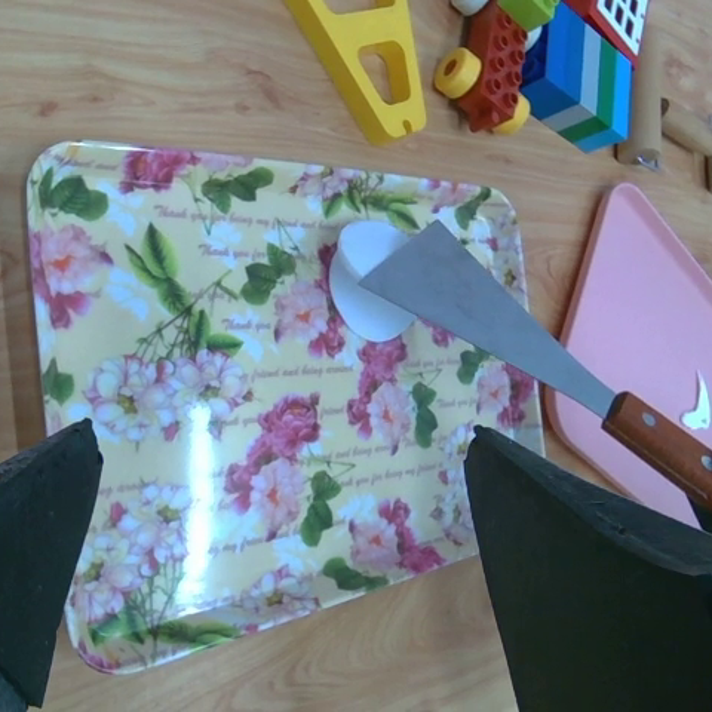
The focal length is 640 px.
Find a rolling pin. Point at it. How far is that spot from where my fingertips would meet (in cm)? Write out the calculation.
Where the fingertips would meet: at (281, 437), depth ≈ 14.9 cm
Rolling pin: at (640, 147), depth ≈ 49.0 cm
Forward = object depth - fingertip depth = 49.0 - 14.9 = 34.1 cm
Right of the fingertips ≈ 27.3 cm
Down from the fingertips ≈ -18.2 cm
Distance = sqrt(forward^2 + right^2 + down^2) = sqrt(34.1^2 + 27.3^2 + (-18.2)^2) = 47.3 cm
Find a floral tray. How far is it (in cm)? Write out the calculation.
Position in the image: (287, 429)
Edges: (266, 161), (312, 611)
Span in the image = sqrt((312 - 266)^2 + (611 - 161)^2) = 452 px
True span ≈ 21.4 cm
Depth = focal length * true span / span in the image = 640 * 21.4 / 452 = 30.3 cm
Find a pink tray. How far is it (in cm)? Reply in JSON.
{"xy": [657, 334], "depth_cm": 51.7}
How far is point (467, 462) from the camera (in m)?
0.148
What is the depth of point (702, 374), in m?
0.550
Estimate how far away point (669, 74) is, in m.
0.572
